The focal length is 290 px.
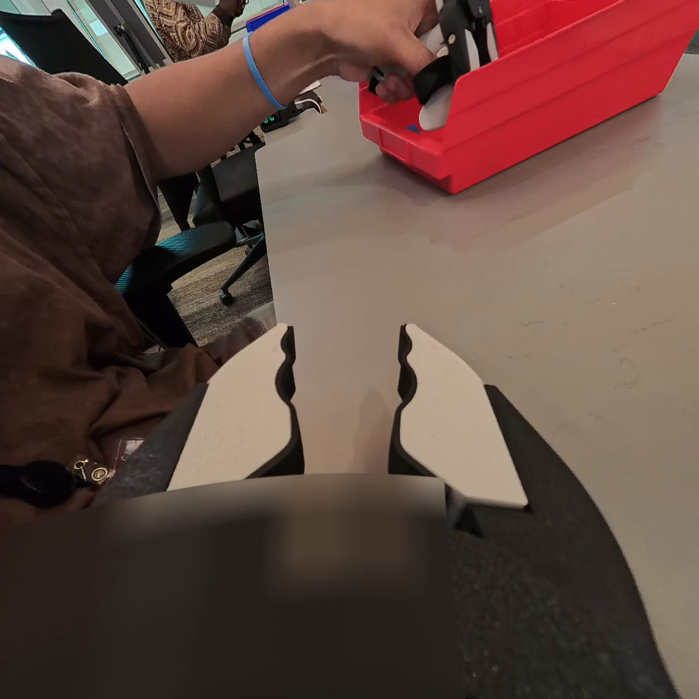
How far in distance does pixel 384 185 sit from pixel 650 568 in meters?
0.407

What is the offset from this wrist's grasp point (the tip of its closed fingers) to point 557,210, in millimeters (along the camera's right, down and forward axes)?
(188, -115, 121)

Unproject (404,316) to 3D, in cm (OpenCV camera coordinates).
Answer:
(4.5, -2.7, 24.0)

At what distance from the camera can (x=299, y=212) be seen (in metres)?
0.401

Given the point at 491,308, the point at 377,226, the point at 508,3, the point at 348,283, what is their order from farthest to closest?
the point at 508,3
the point at 377,226
the point at 348,283
the point at 491,308

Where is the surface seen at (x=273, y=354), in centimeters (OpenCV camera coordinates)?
(-2.7, 0.2, 10.4)

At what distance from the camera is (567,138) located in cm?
32.2

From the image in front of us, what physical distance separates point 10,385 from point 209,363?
0.152 metres

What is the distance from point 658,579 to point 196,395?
0.191m

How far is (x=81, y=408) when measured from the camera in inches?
9.39

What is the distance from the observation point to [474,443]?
0.073 metres

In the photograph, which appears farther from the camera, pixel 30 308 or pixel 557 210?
pixel 557 210

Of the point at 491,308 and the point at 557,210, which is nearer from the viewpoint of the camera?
the point at 491,308

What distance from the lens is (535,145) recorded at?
1.034 feet

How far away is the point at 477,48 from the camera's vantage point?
295mm

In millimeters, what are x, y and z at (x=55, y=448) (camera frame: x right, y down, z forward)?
(-218, 73, 217)

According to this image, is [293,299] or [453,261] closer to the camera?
[453,261]

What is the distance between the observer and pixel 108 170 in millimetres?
320

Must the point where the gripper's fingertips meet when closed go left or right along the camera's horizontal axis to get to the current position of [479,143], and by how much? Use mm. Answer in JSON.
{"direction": "right", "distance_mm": 129}

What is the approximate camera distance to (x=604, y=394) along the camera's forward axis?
165 mm

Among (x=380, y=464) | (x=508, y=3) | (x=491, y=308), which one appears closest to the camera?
(x=380, y=464)

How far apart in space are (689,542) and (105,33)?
18.252ft

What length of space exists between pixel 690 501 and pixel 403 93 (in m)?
0.414

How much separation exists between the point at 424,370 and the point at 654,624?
0.136m

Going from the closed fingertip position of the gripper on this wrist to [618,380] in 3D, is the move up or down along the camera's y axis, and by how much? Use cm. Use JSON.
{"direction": "down", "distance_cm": 2.8}

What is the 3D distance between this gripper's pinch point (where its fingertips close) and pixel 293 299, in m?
0.164

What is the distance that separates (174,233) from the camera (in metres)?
2.254
